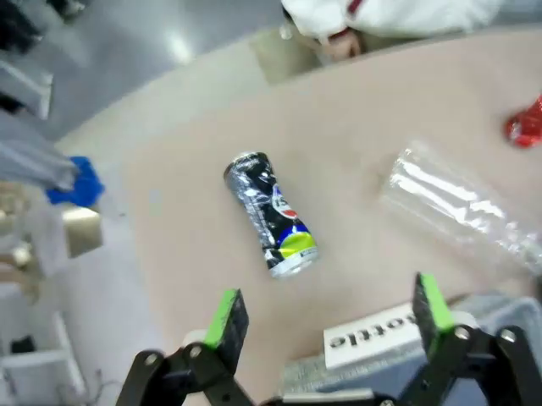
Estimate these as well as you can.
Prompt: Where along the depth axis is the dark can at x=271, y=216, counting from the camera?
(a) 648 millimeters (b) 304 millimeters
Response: b

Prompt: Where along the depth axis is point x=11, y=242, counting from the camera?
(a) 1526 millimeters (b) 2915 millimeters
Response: a

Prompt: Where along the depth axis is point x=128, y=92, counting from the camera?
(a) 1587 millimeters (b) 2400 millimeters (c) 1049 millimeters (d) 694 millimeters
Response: a

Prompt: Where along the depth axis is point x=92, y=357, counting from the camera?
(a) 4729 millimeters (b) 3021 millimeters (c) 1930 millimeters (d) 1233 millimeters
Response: d

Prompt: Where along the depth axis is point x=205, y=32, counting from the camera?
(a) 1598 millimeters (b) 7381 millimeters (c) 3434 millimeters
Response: a

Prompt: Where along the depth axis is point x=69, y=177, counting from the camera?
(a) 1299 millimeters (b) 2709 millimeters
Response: a

